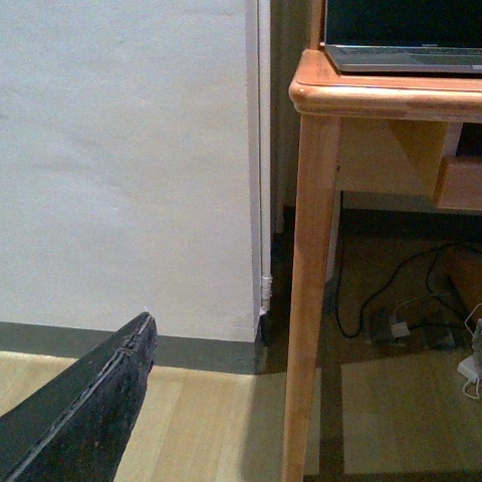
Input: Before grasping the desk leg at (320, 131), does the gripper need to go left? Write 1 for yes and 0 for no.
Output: 0
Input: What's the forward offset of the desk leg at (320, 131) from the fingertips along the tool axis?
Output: Looks like 0.296 m.
